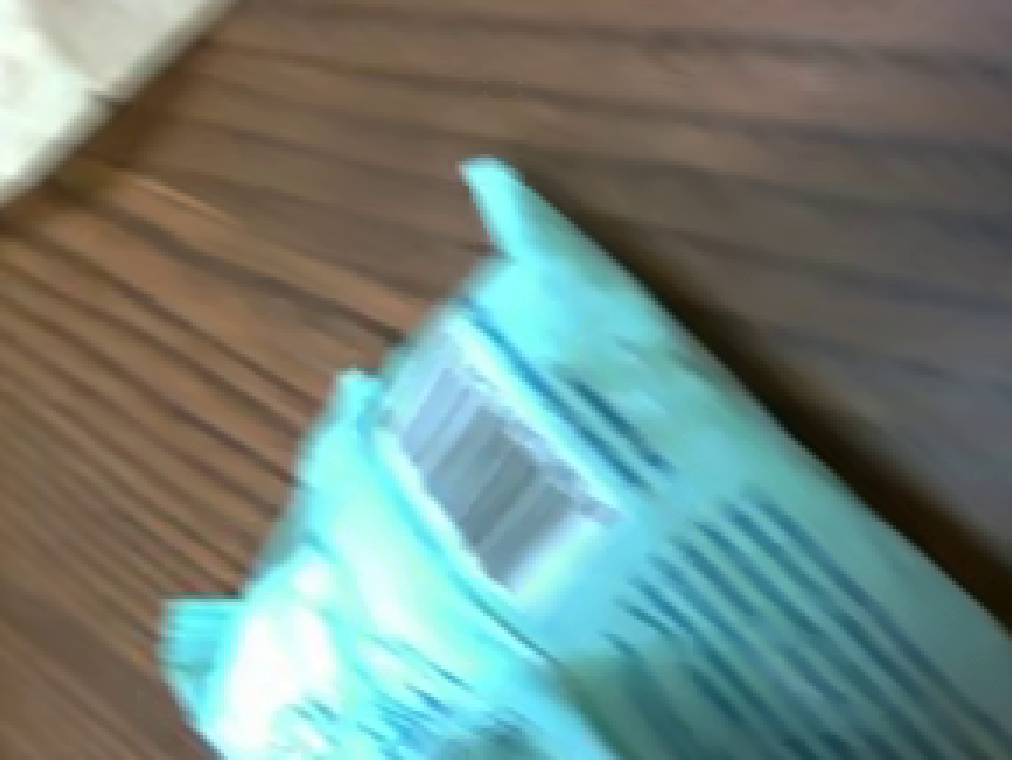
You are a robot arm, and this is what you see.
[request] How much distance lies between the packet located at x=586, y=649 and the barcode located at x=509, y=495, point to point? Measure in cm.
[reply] 1.7
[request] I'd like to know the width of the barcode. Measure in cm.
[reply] 1.2
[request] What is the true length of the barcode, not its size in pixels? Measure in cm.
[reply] 2.7
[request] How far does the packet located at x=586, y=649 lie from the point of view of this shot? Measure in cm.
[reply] 11.3
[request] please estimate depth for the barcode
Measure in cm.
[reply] 11.7
